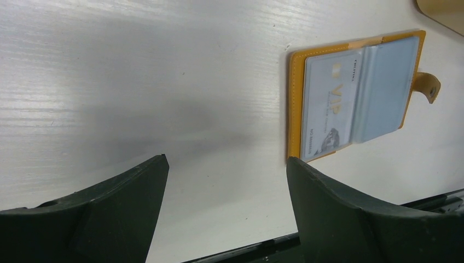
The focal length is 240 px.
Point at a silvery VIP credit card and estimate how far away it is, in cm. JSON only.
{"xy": [332, 69], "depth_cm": 19.0}
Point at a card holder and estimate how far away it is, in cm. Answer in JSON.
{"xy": [355, 79], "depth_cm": 20.4}
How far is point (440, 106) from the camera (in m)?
0.302
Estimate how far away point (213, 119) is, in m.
0.172
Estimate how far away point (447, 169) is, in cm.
39.1
